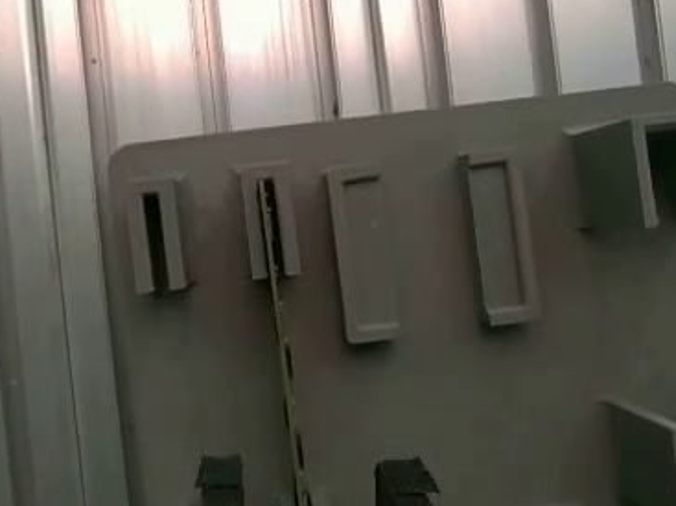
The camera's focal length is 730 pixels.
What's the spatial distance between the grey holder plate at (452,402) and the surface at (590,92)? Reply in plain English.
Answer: The grey holder plate at (452,402) and the surface at (590,92) sit about 0.119 m from each other.
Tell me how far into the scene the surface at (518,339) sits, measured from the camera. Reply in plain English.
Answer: The estimated depth of the surface at (518,339) from the camera is 0.261 m.
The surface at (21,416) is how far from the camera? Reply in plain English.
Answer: Looking through the camera, the surface at (21,416) is about 0.246 m away.
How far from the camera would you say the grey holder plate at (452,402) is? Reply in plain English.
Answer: The camera is separated from the grey holder plate at (452,402) by 0.258 m.
